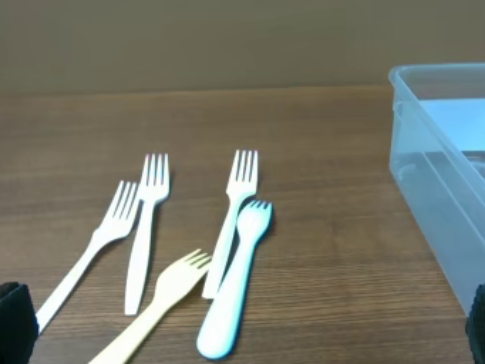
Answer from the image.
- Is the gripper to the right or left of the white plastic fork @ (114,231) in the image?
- right
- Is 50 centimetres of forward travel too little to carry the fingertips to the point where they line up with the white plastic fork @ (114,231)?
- no
